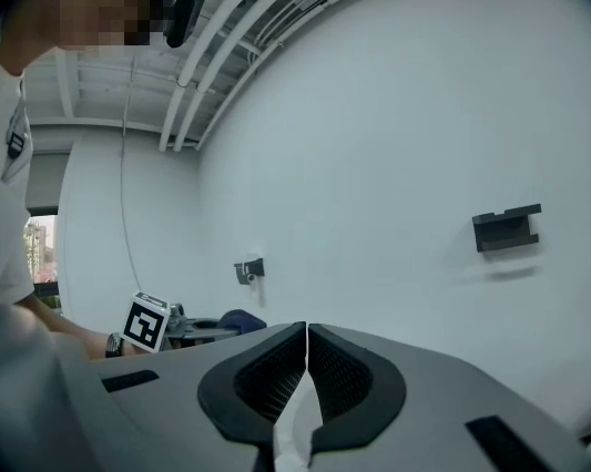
Give the depth of the spot at pixel x=295, y=185 relative to the camera.
[a] 1331 millimetres
[b] 767 millimetres
b
From the camera's point of view, is the spot at pixel x=257, y=231 more than 2300 millimetres away?
[a] No
[b] Yes
a
Now find how far the spot at pixel x=346, y=285 is from the spot at pixel x=257, y=231.
[a] 132 millimetres
[b] 61 millimetres
[c] 284 millimetres
[d] 612 millimetres
d
Between the spot at pixel x=346, y=285 and the spot at pixel x=204, y=275, which is nearer the lens?
[a] the spot at pixel x=204, y=275
[b] the spot at pixel x=346, y=285
b
quick q: the spot at pixel x=316, y=313 under 1000 millimetres from the cam?
[a] No
[b] Yes
b
I'm wondering how far the spot at pixel x=383, y=218 is from the spot at pixel x=295, y=185.
[a] 431 millimetres
[b] 1651 millimetres
[c] 843 millimetres
a
